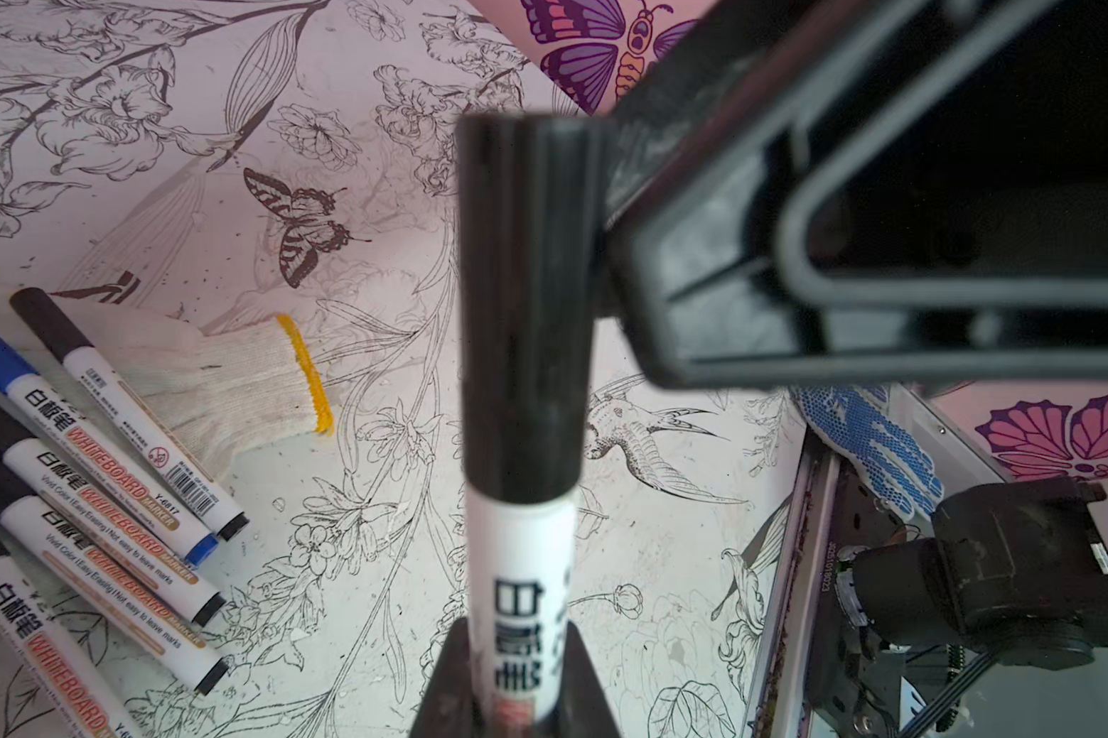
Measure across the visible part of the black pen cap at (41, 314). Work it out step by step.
True size ≈ 3.4 cm
Opposite edges: (20, 290), (72, 349)
Size in the image = √((72 - 20)² + (349 - 290)²) = 79 px
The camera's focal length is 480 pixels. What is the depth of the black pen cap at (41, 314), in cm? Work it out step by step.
Distance = focal length × true size / size in the image = 480 × 3.4 / 79 = 20.7 cm
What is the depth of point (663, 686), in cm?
28.5
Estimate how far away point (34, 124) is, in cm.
27.3
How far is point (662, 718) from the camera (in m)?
0.276
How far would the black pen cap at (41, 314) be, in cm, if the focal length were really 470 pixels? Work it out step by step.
Distance = focal length × true size / size in the image = 470 × 3.4 / 79 = 20.2 cm
